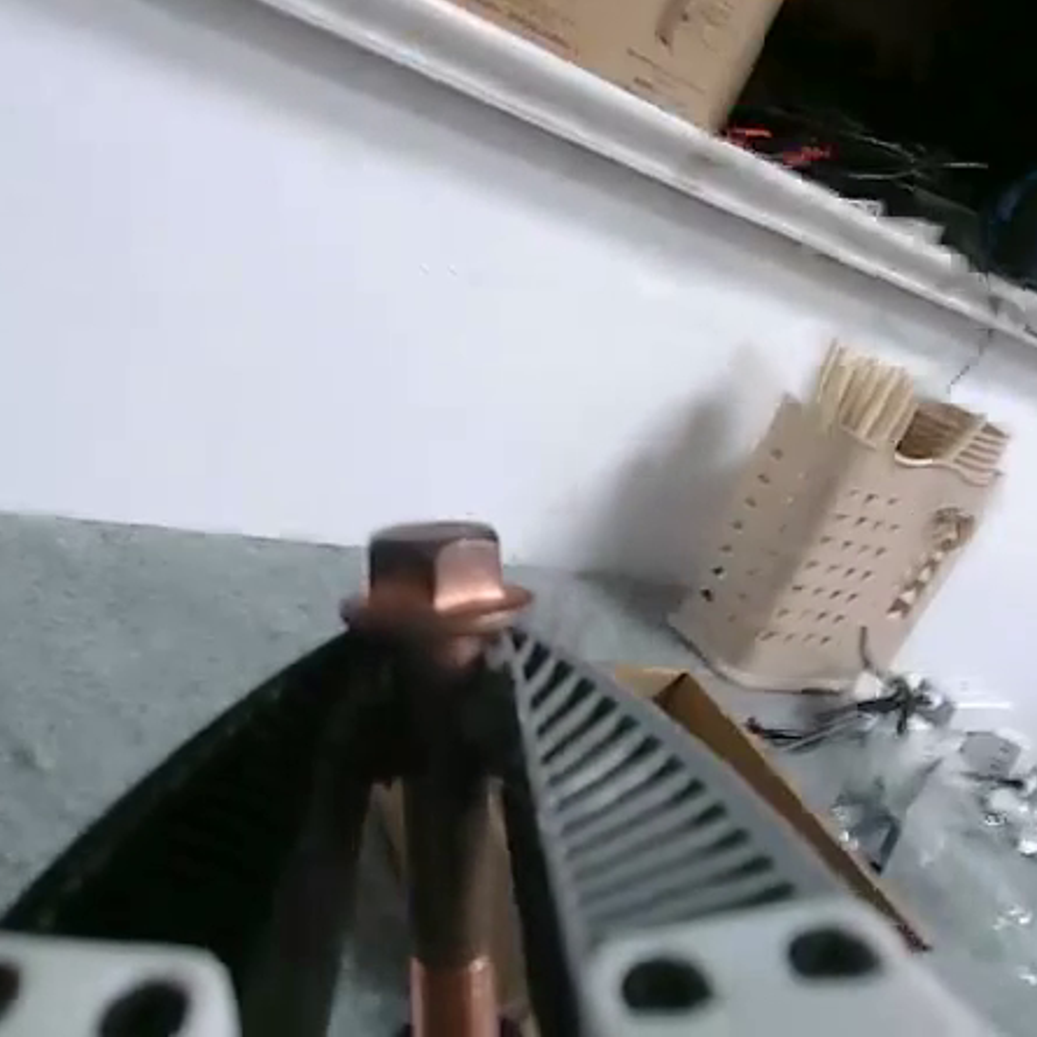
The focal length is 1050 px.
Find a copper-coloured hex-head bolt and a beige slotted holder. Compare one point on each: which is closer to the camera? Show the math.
Copper-coloured hex-head bolt: pixel (436, 583), depth ≈ 12.0 cm
Beige slotted holder: pixel (842, 534), depth ≈ 55.1 cm
Comparison: 12.0 < 55.1
Closer to the camera: copper-coloured hex-head bolt
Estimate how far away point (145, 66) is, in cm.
39.6
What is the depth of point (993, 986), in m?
0.409
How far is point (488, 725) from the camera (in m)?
0.115
